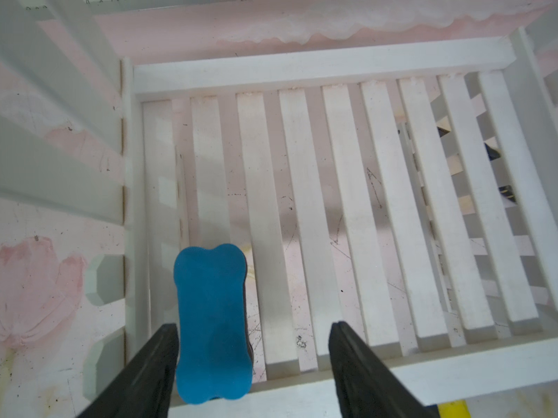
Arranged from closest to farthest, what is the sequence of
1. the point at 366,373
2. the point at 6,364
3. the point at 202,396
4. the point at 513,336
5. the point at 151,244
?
the point at 366,373, the point at 202,396, the point at 151,244, the point at 513,336, the point at 6,364

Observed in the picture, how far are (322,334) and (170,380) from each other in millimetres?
86

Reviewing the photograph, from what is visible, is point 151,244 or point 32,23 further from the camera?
point 151,244

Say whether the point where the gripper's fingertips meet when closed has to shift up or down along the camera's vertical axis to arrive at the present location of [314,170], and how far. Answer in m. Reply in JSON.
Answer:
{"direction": "up", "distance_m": 0.073}

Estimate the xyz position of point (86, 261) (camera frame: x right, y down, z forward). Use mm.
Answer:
(-217, 55, 243)

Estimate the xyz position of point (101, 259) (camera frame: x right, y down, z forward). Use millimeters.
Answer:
(-81, 22, 100)

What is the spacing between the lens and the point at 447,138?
18.7cm

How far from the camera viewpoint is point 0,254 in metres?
0.230

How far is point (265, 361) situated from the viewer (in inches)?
5.32

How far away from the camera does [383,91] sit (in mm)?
178

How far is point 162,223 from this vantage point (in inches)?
5.47

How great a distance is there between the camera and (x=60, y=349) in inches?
8.92

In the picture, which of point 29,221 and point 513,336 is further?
point 29,221

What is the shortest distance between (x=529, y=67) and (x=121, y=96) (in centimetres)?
27.6

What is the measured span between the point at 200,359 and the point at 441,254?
160mm

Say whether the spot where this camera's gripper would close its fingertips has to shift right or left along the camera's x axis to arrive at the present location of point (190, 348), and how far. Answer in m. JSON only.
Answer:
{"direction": "left", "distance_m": 0.034}

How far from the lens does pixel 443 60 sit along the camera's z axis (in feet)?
0.584

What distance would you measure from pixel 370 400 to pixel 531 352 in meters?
0.141

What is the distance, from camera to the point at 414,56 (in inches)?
6.89

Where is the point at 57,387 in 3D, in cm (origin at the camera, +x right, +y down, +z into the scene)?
(-22.8, 17.2, 22.1)

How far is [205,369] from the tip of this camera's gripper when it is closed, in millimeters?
41

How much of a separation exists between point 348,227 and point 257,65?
0.386 ft

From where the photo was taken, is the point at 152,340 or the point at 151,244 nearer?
the point at 152,340

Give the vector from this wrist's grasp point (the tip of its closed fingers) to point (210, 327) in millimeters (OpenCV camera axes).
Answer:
(-25, 8, 21)

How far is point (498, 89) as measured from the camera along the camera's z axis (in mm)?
192

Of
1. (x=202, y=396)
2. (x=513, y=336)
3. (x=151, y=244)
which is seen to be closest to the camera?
(x=202, y=396)

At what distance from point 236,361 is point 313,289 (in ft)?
0.186
